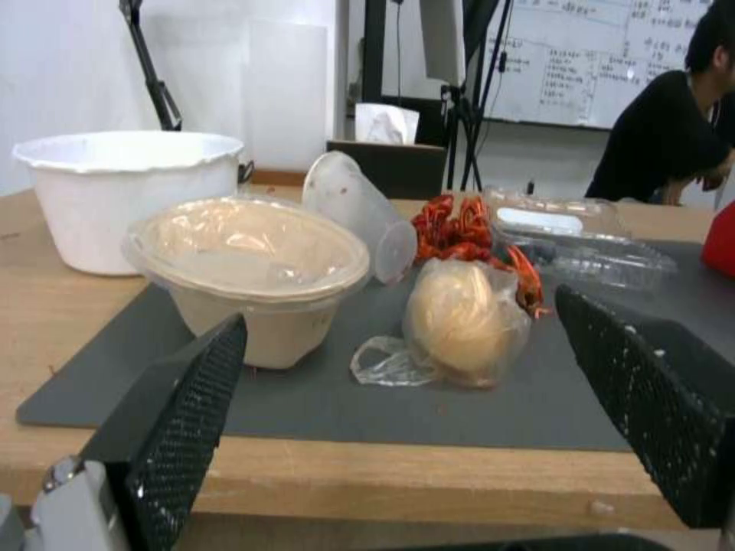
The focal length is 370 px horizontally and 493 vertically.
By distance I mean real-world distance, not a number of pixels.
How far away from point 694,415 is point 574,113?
2.85 metres

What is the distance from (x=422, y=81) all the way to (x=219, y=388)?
2.61 metres

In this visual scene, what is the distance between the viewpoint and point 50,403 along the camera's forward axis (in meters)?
0.24

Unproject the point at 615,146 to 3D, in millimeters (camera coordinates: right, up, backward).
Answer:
(1147, 460, -1698)

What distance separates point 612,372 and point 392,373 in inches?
7.53

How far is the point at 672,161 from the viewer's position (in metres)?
1.51

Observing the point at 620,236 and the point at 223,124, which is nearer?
the point at 620,236

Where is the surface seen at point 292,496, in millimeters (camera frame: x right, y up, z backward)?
(-40, -88, -202)

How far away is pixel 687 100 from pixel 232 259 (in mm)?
1885

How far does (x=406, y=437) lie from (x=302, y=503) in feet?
0.23

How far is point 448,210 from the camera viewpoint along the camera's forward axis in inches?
21.12

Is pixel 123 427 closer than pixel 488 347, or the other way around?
pixel 123 427

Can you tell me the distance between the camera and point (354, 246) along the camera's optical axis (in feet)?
0.97

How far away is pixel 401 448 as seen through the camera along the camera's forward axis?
223 millimetres

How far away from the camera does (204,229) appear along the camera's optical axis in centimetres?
34.5

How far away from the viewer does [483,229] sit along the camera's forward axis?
0.47m

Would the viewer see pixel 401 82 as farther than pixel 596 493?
Yes

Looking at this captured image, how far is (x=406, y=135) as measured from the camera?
2.423 ft

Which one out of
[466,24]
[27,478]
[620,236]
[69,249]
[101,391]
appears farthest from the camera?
[466,24]

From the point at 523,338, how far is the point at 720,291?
1.217ft

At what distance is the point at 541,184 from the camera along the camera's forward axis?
2.79m

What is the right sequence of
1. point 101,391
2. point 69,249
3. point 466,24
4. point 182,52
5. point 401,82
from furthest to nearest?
point 401,82
point 466,24
point 182,52
point 69,249
point 101,391

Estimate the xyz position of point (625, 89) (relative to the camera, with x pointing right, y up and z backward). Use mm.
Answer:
(1701, 939, -2417)
